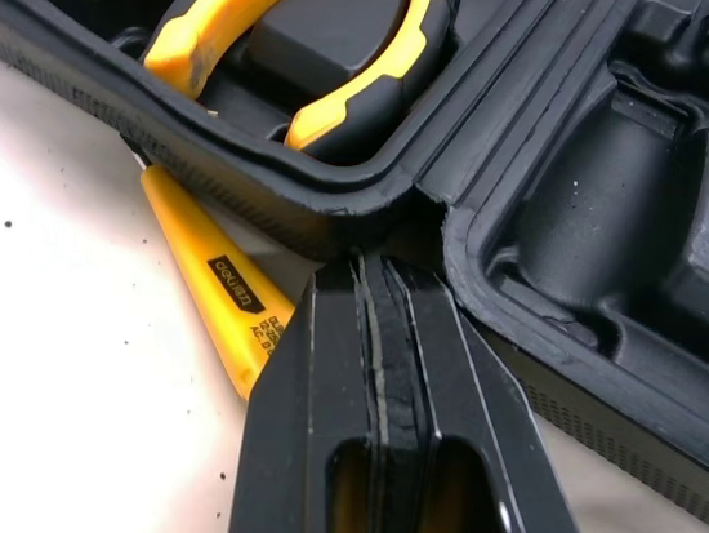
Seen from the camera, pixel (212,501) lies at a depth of 9.4 cm.
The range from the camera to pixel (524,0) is 11.6 cm.
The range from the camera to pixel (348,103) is 9.8 cm.
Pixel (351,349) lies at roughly 6.5 cm from the camera.
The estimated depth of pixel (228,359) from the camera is 9.8 cm.
